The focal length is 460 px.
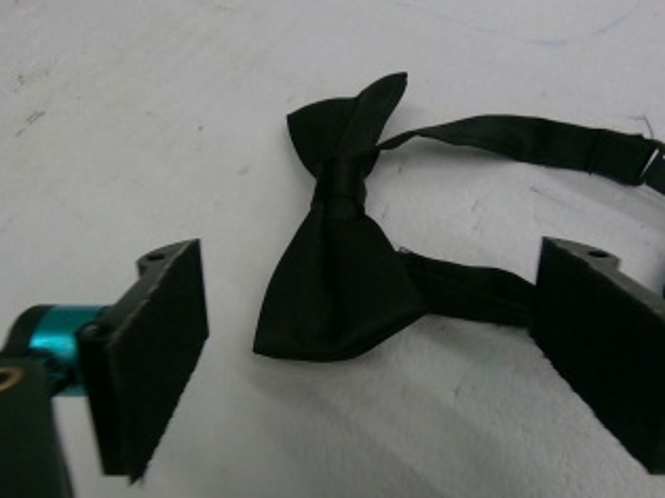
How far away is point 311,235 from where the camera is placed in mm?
136

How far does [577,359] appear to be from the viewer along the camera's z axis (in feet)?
0.279

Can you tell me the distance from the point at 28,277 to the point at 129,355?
12.0cm

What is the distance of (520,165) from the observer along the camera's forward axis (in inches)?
6.01

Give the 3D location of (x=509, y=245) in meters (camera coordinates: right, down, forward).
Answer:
(0.053, -0.001, 0.140)

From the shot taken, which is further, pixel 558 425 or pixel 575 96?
pixel 575 96

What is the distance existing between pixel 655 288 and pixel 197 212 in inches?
5.63

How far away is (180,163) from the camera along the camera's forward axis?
17.4 centimetres

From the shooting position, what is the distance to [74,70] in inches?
8.43

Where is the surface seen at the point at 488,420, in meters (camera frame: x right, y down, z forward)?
(0.040, 0.044, 0.117)

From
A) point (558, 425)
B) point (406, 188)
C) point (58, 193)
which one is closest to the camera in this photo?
point (558, 425)

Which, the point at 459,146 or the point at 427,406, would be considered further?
the point at 459,146

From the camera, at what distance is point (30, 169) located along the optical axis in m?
0.185

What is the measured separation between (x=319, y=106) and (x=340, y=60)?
0.038 metres

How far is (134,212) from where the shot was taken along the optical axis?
0.166m

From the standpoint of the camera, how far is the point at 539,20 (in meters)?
0.185

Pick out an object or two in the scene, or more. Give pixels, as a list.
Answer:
- bow tie (345, 258)

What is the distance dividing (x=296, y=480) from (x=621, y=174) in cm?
13.1
